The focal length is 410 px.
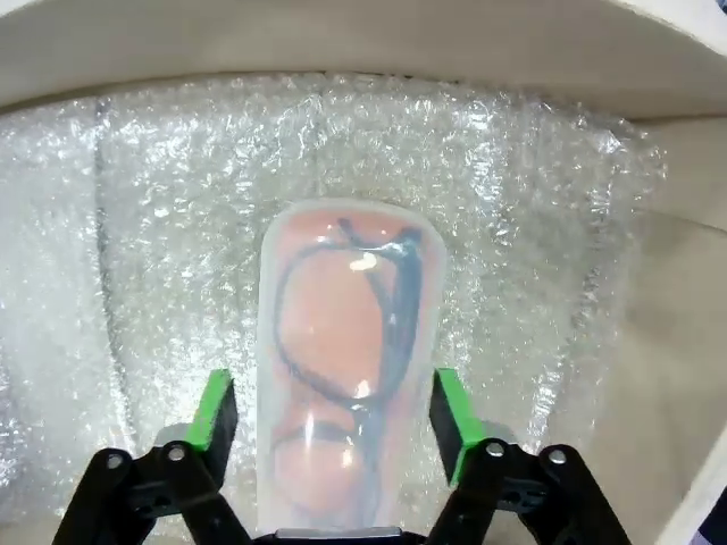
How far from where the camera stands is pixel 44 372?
0.552ft

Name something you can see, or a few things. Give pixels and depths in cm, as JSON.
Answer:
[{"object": "pink case", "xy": [340, 375], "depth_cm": 15.0}]

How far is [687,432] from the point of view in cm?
9.4

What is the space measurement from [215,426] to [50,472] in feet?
0.61

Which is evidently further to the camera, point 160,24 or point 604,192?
point 604,192

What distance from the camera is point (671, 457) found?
0.10m

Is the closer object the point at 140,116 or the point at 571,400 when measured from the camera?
the point at 140,116

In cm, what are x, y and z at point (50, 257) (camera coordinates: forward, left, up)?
(15.0, 14.3, 1.1)

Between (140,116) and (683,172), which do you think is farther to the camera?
(140,116)

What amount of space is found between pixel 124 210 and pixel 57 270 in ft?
0.17

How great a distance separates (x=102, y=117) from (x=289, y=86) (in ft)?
0.25

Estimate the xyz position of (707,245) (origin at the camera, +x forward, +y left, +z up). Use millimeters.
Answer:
(95, -105, 11)

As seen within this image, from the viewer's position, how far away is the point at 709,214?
0.09m

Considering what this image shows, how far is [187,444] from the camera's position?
0.317 ft

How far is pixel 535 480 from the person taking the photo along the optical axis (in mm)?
87

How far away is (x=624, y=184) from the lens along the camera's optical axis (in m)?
0.13

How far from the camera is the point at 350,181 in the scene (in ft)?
0.45
